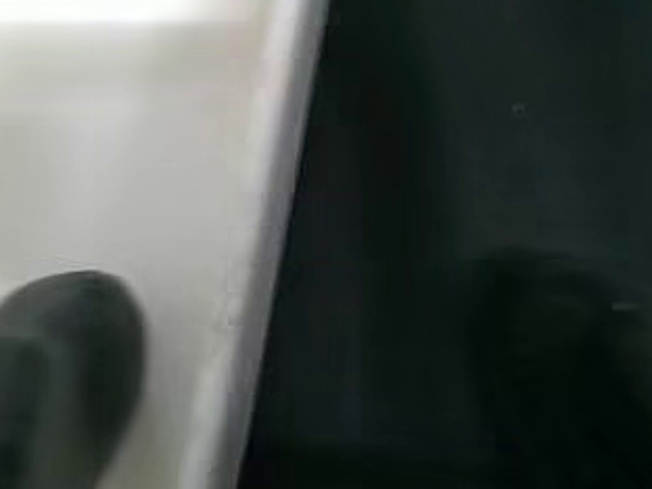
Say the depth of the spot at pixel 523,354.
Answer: 92 mm
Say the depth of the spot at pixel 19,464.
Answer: 63 mm
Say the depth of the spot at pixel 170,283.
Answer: 114 mm
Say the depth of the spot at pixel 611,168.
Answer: 118 mm
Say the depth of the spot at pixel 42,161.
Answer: 131 mm
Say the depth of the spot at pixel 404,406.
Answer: 105 mm
